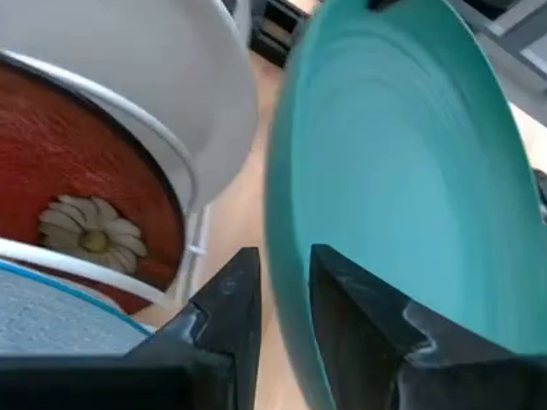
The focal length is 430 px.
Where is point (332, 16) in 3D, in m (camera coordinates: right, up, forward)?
(0.024, 0.077, 0.178)

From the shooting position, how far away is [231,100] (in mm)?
226

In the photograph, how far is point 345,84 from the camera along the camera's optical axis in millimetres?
196

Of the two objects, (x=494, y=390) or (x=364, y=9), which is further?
(x=364, y=9)

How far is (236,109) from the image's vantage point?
229mm

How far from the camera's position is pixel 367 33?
0.208m

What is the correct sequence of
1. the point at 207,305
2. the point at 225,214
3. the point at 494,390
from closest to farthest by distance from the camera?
the point at 494,390 → the point at 207,305 → the point at 225,214

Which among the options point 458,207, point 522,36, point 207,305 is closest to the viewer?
point 207,305

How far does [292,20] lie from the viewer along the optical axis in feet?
1.555

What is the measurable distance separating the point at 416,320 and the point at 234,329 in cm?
2.9

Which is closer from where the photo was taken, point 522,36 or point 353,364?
point 353,364

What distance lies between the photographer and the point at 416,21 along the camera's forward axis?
0.232 m

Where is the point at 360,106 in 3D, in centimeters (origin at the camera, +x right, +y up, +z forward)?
(4.0, 4.6, 20.6)

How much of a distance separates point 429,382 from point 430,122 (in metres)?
0.219

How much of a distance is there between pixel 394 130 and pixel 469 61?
0.075m

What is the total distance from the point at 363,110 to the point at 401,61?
0.047 meters

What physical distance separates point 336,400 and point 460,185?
0.674ft

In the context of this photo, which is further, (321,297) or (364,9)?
(364,9)

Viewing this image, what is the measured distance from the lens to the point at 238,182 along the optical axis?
0.401 meters

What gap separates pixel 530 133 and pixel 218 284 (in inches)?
26.50

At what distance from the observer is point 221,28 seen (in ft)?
0.656

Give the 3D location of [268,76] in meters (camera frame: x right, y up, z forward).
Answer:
(-0.006, 0.137, 0.459)

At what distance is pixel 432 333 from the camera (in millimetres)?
66
